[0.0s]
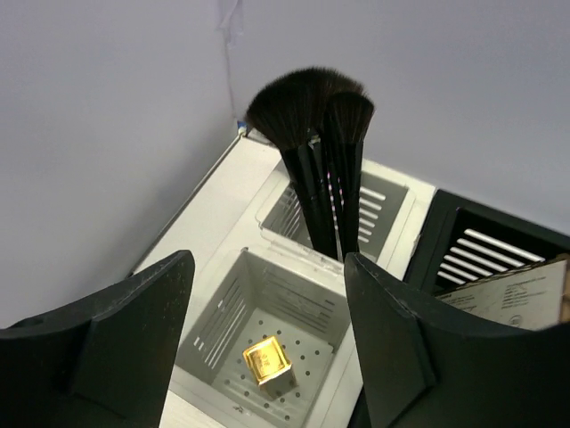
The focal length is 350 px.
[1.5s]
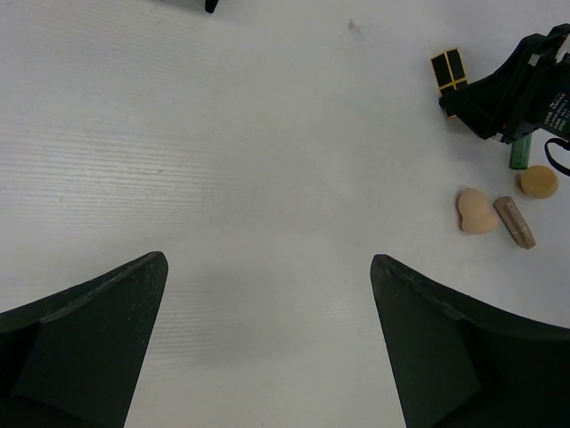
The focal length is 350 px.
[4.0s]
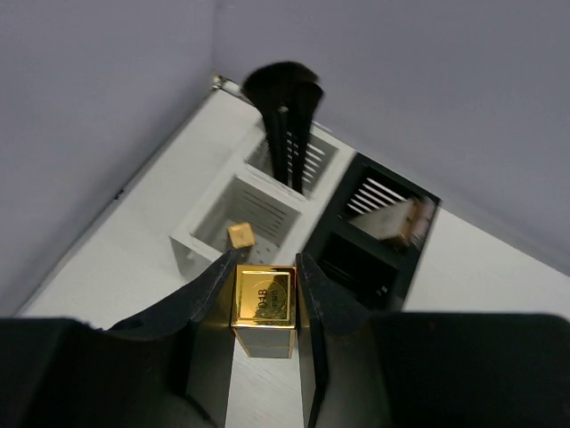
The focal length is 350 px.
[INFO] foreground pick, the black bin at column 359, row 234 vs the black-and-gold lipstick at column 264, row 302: the black-and-gold lipstick
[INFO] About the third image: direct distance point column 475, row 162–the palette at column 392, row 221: 21.9 cm
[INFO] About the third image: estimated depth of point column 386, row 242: 34.2 cm
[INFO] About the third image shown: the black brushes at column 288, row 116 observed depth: 36.3 cm
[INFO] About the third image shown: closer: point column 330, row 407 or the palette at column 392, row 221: point column 330, row 407
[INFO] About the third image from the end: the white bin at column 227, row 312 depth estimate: 22.1 cm
